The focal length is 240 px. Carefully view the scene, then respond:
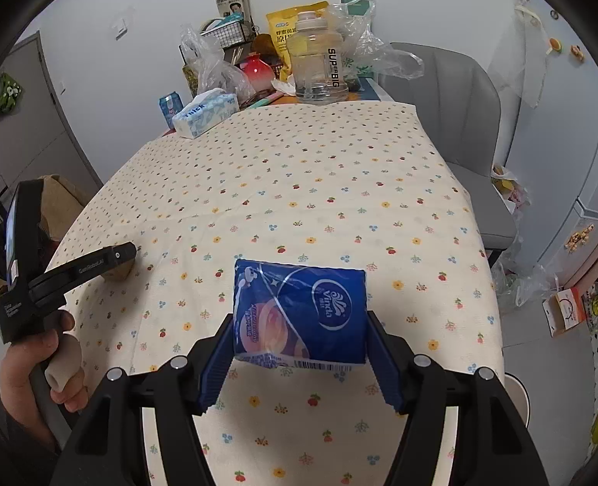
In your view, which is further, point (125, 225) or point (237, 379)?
point (125, 225)

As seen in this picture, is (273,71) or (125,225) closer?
(125,225)

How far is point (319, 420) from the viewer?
4.32 inches

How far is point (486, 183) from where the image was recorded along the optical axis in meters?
0.652

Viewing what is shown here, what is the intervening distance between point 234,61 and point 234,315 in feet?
2.746

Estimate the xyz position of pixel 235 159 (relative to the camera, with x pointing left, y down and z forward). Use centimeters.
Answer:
(9.5, -12.6, 33.0)

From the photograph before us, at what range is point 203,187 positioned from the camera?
0.292 m

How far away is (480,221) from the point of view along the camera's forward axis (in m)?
0.554

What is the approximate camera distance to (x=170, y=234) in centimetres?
24.0

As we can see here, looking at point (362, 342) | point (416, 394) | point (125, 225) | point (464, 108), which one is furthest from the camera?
point (464, 108)

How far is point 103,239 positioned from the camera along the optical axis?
0.272 metres

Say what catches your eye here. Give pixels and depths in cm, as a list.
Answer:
- blue pack (299,310): 11.3 cm

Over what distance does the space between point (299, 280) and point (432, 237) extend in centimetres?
13.2

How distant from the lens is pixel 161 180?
0.344m

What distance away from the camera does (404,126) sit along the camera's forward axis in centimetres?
33.9

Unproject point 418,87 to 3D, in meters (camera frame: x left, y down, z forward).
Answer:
(-0.423, -0.560, 0.629)

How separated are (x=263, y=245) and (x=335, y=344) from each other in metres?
0.121

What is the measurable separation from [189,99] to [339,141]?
97.1cm
